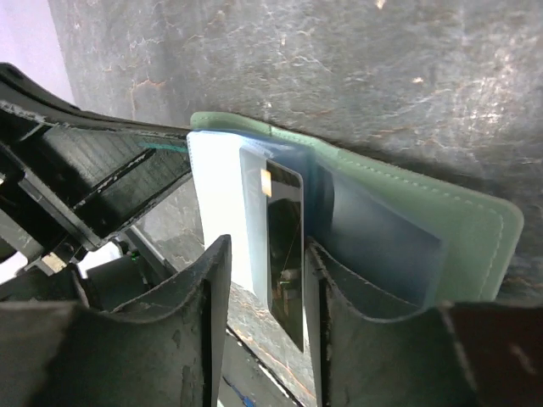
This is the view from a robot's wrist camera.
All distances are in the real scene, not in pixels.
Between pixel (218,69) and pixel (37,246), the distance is 12.4cm.
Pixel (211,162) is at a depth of 17.0cm.
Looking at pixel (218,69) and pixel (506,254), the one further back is pixel (218,69).
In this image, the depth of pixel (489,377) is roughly 3.0cm.
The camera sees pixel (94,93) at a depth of 38.7cm.
